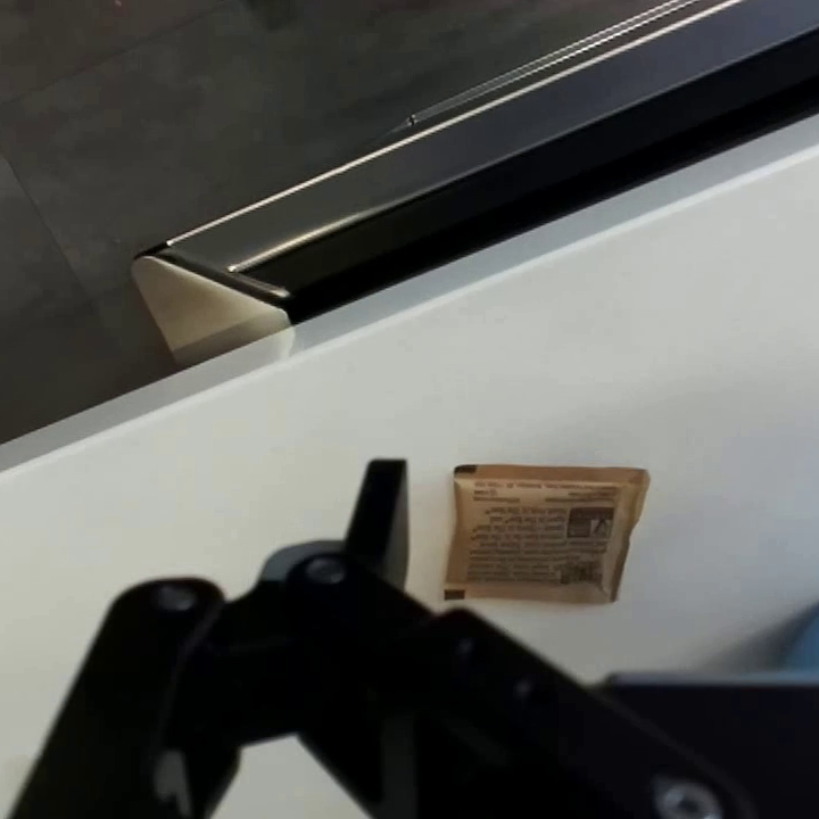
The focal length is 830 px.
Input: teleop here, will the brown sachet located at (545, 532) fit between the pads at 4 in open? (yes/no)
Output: Yes
